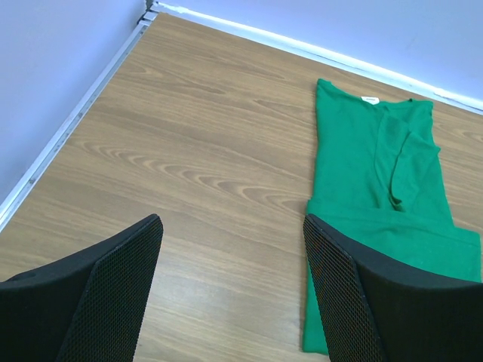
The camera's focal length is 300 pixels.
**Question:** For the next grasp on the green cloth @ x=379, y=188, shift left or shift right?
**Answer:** right

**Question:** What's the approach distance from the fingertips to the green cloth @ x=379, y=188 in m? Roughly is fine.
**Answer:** about 0.19 m

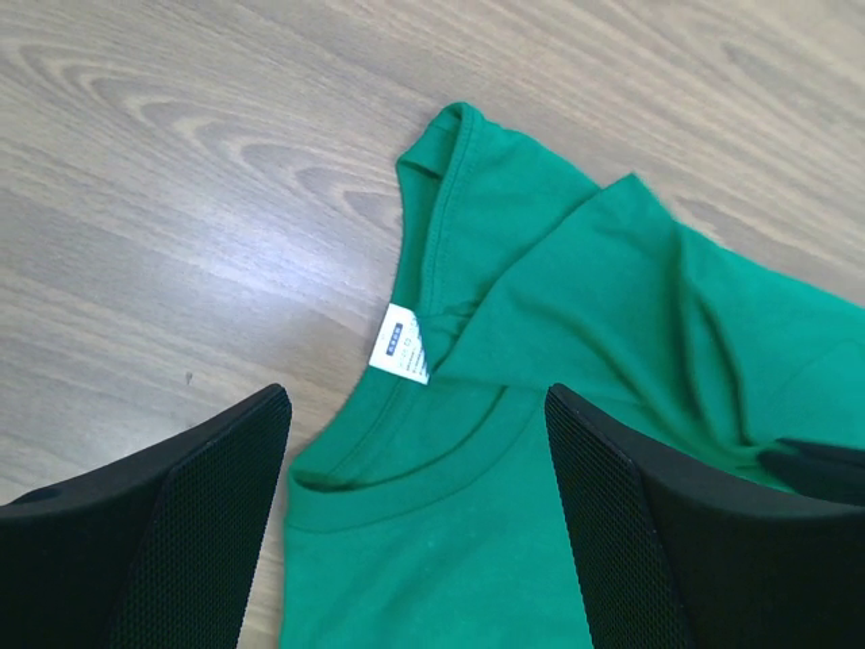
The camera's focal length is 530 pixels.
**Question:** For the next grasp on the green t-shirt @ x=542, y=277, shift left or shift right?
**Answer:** right

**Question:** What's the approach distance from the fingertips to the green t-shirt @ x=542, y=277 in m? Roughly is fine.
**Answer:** about 0.11 m

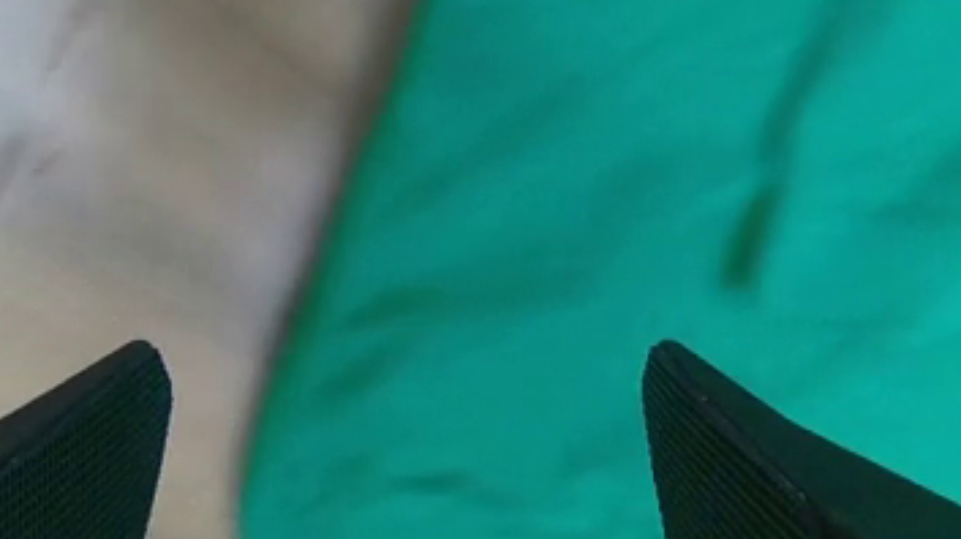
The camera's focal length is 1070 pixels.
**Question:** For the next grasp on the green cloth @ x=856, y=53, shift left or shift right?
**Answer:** right

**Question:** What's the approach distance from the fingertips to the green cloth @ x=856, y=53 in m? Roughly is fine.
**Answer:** about 0.07 m

